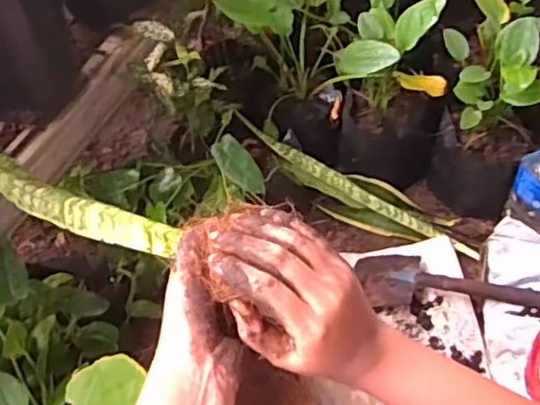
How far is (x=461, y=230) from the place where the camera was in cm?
105.7

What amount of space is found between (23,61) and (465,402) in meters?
0.64

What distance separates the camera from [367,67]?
0.94 meters

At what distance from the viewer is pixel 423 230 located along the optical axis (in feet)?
3.43

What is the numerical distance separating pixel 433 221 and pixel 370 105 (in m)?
0.23

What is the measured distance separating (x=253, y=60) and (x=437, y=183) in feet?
1.28

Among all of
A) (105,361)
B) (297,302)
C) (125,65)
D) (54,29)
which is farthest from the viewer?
(125,65)

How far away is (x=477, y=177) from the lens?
1.02 m

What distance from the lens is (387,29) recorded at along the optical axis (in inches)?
37.81

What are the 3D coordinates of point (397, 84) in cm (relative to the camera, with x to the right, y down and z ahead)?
(20.7, -19.2, 101.3)

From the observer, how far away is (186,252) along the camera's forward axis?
0.43 m

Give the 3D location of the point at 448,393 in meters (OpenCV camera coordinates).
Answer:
(0.126, 0.134, 0.433)

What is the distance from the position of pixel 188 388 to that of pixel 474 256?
0.75 metres

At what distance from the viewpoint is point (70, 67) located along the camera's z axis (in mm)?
828

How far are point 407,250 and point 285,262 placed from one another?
27.10 inches

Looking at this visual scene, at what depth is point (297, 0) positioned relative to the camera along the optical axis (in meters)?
1.15

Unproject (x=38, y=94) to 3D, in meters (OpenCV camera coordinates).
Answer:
(-0.293, -0.137, 0.822)

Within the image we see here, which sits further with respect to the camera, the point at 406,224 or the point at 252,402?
the point at 406,224

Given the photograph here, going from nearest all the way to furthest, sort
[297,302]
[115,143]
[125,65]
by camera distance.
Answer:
[297,302] < [125,65] < [115,143]

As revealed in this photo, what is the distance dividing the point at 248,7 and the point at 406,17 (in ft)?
0.78

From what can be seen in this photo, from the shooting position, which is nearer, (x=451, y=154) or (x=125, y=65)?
(x=125, y=65)

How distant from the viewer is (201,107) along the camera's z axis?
3.238 ft

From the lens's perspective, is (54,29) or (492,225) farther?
(492,225)
